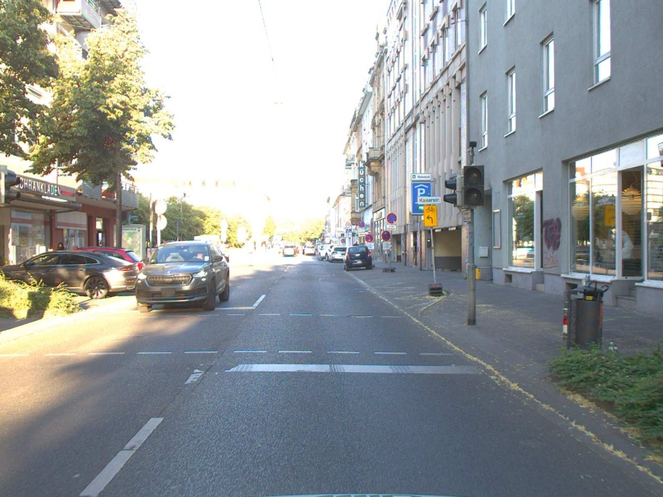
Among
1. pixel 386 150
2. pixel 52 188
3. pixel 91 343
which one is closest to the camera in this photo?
pixel 91 343

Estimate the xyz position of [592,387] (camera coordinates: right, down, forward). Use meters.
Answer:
(2.55, 1.30, 6.60)

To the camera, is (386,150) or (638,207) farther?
(386,150)

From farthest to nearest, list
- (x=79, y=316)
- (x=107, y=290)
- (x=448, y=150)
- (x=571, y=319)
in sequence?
1. (x=448, y=150)
2. (x=107, y=290)
3. (x=79, y=316)
4. (x=571, y=319)

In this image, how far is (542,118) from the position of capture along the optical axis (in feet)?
60.7

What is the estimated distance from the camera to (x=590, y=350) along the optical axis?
7.56 metres

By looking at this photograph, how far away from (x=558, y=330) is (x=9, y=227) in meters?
24.9

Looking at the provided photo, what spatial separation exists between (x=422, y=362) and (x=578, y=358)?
232cm

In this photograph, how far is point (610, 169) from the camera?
48.5ft

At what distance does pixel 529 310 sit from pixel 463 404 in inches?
336

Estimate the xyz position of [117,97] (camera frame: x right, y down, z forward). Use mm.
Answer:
(-7786, -5212, 24511)

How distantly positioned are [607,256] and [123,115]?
17.2m

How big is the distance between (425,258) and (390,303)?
19.4 meters

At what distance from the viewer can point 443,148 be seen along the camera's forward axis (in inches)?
1283

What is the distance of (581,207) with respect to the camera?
18247mm

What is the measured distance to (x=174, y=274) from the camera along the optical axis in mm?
16091

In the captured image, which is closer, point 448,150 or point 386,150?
point 448,150

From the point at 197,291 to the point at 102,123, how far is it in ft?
40.1

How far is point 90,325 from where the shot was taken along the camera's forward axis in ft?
44.7

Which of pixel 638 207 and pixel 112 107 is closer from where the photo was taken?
pixel 638 207

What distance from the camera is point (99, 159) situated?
27.6 m

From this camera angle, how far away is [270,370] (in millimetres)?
8414

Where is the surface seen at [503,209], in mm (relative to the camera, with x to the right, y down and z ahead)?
(5671, -1219, 22244)
